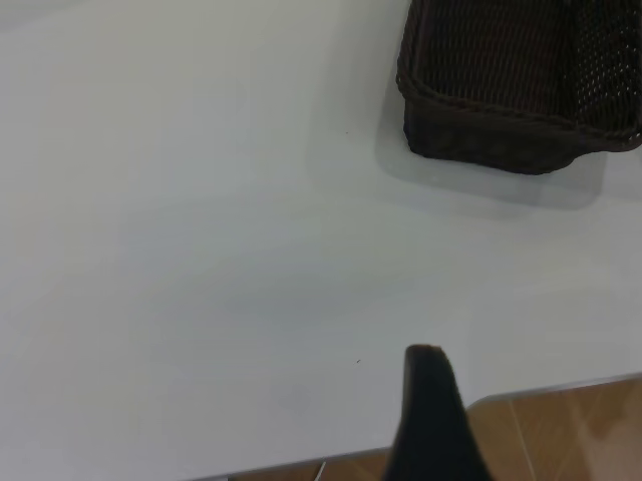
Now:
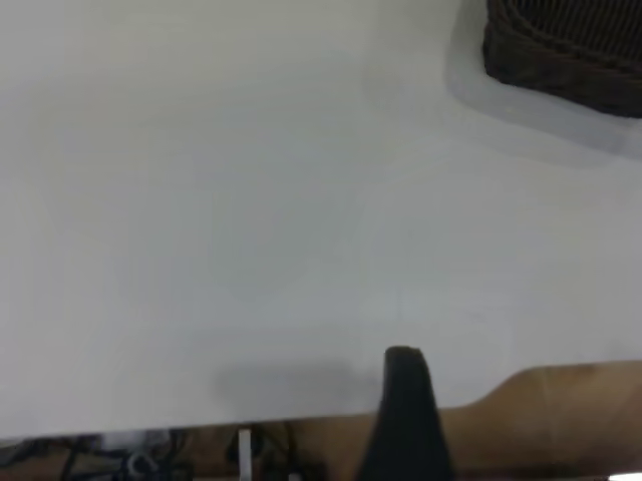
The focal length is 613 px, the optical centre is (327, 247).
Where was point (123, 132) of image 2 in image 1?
[89, 224]
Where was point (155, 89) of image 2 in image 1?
[119, 186]
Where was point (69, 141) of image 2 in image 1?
[38, 235]
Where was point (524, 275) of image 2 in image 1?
[469, 316]
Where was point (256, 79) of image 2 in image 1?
[210, 171]
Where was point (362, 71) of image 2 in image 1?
[304, 158]
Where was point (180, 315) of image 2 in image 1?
[140, 384]
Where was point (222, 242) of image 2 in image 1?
[181, 311]
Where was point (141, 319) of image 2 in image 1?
[102, 391]
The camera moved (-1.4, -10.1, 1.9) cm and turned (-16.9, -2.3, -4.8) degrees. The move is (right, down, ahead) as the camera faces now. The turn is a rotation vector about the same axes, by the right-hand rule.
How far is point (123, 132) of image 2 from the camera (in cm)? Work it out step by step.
In image 1: (89, 224)
Lens distortion: small
With the camera's turn undone = (89, 224) rotated by (16.9, 2.3, 4.8) degrees = (114, 17)
Shift in y = 17 − 132 = -115 px
Pixels from centre = 17 − 247 = -230 px
Depth = (focal length × move down − pixels from centre × move ahead) ÷ shift = (613 × (-10.1) − (-230) × 1.9) ÷ (-115) = (-6191.3 − (-437)) ÷ (-115) = -5754.3 ÷ (-115) = 50.0 cm
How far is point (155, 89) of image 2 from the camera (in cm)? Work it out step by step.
In image 1: (119, 186)
Lens distortion: small
With the camera's turn undone = (119, 186) rotated by (16.9, 2.3, 4.8) degrees = (145, -24)
Shift in y = -24 − 89 = -113 px
Pixels from centre = -24 − 247 = -271 px
Depth = (focal length × move down − pixels from centre × move ahead) ÷ shift = (613 × (-10.1) − (-271) × 1.9) ÷ (-113) = (-6191.3 − (-514.9)) ÷ (-113) = -5676.4 ÷ (-113) = 50.2 cm
